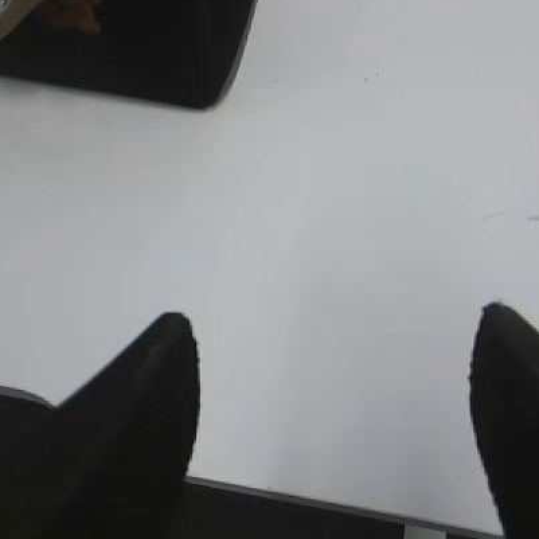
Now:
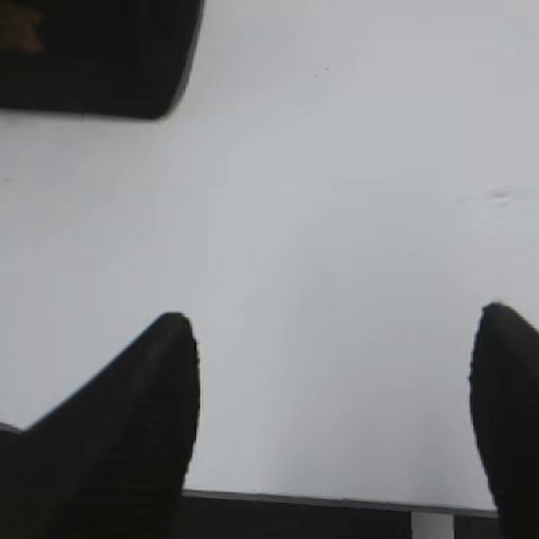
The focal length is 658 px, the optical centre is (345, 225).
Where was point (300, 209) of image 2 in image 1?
[331, 212]
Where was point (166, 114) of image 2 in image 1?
[213, 106]
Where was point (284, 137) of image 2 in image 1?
[322, 140]
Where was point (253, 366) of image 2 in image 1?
[269, 361]
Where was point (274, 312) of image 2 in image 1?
[296, 311]
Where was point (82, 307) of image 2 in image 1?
[111, 285]
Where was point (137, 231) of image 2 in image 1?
[171, 217]
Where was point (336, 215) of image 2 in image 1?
[366, 222]
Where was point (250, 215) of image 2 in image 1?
[282, 213]
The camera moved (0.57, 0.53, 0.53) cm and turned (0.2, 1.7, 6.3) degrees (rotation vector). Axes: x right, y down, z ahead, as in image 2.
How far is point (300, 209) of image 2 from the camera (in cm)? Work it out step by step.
Same point in image 1: (331, 212)
Lens distortion: small
Corrected for the turn = (331, 212) rotated by (-0.2, -1.7, -6.3) degrees = (310, 217)
Shift in x = 310 − 300 = 10 px
Pixels from centre = 310 − 345 = -35 px
Depth = (focal length × move right − pixels from centre × move ahead) / shift = (658 × 0.57 − (-35) × 0.53) / 10 = (375.06 − (-18.55)) / 10 = 393.61 / 10 = 39.4 cm
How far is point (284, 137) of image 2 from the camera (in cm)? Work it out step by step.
Same point in image 1: (322, 140)
Lens distortion: small
Corrected for the turn = (322, 140) rotated by (-0.2, -1.7, -6.3) degrees = (293, 146)
Shift in x = 293 − 284 = 9 px, too small to triangulate
Estimated depth ≈ 42.3 cm
